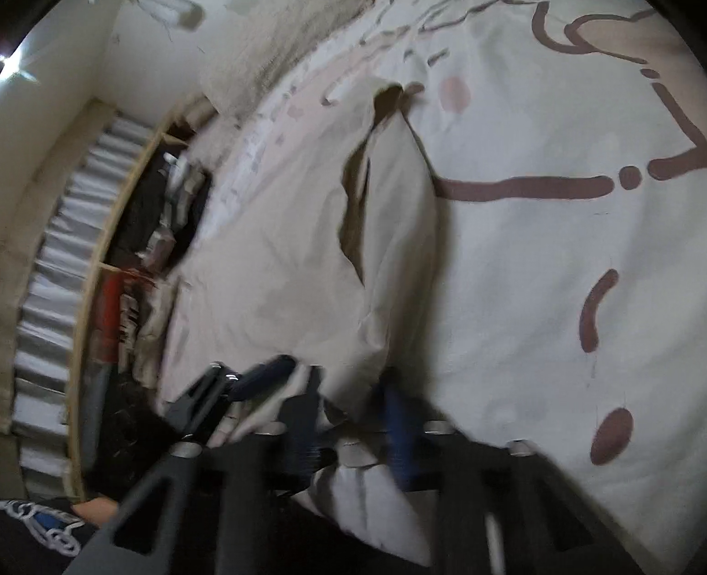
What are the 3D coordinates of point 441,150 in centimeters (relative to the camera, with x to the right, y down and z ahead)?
(5.1, -8.0, 14.5)

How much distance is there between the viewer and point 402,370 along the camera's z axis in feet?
0.392

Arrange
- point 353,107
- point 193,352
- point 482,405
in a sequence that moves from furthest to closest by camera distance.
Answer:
point 193,352 → point 353,107 → point 482,405

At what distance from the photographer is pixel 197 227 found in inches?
26.90

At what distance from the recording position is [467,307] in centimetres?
10.8

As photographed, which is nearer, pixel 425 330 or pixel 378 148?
pixel 425 330

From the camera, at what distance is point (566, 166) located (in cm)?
8.8

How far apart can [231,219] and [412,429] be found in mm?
454

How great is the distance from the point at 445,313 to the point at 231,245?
352mm

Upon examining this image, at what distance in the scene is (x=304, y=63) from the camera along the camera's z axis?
0.553 meters

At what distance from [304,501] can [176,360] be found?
0.438 m

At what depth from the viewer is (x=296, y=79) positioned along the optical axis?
0.529 m

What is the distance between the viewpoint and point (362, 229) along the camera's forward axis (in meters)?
0.169

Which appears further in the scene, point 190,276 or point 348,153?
point 190,276

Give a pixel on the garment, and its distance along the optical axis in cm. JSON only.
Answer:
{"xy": [304, 244], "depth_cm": 21.8}

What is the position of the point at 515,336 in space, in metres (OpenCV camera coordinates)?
(0.060, 0.017, 0.090)

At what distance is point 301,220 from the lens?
0.772 ft

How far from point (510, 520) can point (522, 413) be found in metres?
0.041
